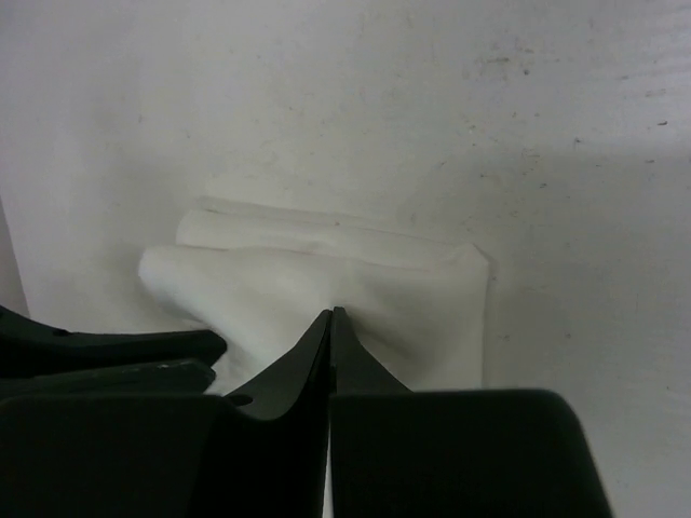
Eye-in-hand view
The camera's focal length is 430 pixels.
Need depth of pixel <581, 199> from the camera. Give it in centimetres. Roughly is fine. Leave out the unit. 12
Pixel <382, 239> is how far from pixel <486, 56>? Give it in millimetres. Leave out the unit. 71
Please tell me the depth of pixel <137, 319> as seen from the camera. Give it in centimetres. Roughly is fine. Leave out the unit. 34
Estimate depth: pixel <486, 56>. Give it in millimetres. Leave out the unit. 130
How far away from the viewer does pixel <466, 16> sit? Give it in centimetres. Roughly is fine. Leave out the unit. 13
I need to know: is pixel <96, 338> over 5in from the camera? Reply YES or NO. YES
